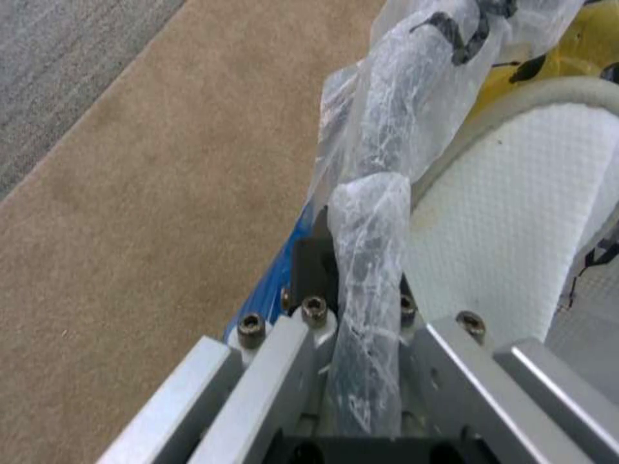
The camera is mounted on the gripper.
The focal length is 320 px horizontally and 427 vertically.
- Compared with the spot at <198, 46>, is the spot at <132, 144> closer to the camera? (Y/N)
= Y
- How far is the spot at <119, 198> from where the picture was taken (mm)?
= 414
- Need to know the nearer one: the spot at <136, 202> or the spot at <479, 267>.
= spot at <479, 267>
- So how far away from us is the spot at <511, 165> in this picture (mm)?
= 139
